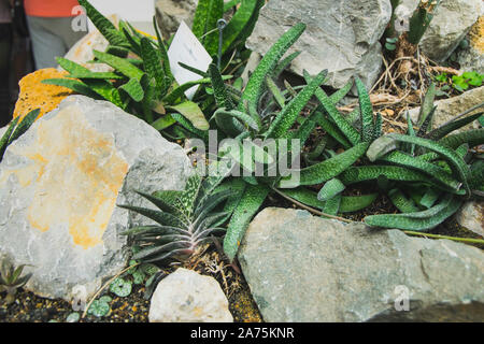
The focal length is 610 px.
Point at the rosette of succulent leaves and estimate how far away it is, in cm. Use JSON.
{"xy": [181, 219], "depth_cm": 84.4}
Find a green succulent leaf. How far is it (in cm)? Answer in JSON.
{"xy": [415, 217], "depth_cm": 82.5}
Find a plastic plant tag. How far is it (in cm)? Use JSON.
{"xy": [188, 57], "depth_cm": 100.7}
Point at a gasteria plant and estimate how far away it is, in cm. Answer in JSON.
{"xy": [271, 125], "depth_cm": 89.1}
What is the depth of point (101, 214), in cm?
83.3
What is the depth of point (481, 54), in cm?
109.5
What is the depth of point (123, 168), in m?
0.854
